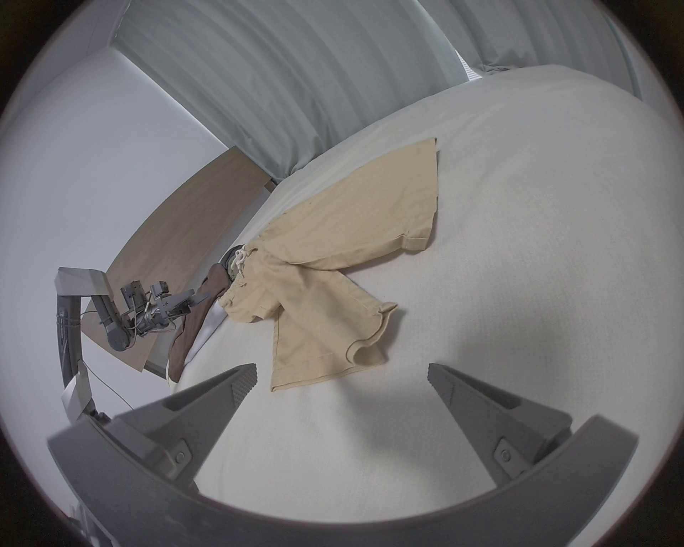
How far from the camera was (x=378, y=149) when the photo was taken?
0.44m

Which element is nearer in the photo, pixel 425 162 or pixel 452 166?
pixel 452 166

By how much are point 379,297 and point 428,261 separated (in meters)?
0.05

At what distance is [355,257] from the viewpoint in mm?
189

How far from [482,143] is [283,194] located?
873mm

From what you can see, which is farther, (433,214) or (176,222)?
(176,222)

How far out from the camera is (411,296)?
5.67 inches

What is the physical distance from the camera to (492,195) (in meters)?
0.14

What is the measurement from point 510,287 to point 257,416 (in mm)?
268

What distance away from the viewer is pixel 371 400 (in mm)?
115

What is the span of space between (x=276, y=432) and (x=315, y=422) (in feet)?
0.17

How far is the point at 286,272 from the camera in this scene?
23.3 cm

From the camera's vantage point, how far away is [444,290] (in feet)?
0.42

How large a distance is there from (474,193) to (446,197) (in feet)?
0.10

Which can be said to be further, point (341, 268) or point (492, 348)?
point (341, 268)

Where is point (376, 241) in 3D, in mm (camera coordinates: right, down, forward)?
(34, -32, 181)

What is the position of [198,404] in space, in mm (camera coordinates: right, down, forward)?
(-51, 46, 46)

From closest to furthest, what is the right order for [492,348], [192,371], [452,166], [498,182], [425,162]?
[492,348], [498,182], [452,166], [425,162], [192,371]

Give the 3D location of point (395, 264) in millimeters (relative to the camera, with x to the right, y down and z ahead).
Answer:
(51, -10, 174)

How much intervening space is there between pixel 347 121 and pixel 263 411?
127.9cm

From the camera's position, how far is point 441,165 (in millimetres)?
222

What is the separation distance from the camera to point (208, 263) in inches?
35.82

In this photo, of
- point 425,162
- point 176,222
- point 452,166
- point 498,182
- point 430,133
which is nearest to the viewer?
point 498,182
